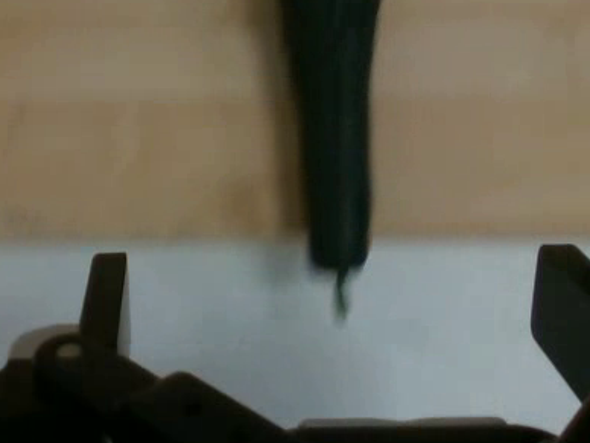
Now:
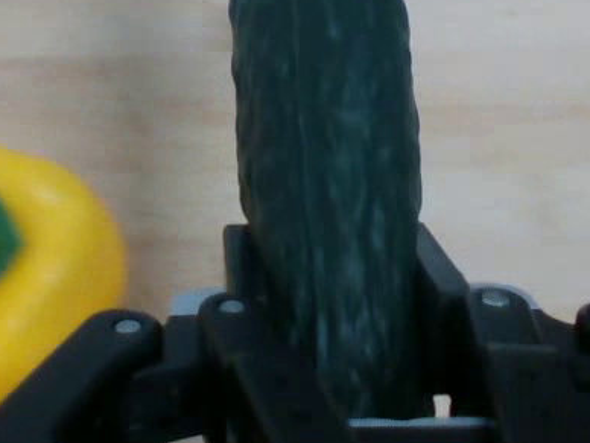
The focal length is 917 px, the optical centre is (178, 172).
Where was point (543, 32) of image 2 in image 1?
out of view
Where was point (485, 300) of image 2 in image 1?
on the gripper
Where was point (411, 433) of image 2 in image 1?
on the gripper
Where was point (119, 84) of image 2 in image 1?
out of view
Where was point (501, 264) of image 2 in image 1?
out of view
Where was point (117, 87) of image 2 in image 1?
out of view
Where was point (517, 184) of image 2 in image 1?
out of view
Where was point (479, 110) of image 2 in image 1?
out of view
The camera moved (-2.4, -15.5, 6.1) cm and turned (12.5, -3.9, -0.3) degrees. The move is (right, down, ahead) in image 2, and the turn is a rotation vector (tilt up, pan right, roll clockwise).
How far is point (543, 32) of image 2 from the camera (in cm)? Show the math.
Match in image 1: out of view, so can't triangulate
Depth ≈ 35.3 cm
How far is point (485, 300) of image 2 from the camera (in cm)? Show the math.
Match in image 1: it moves with the camera, so can't triangulate
Depth ≈ 14.7 cm
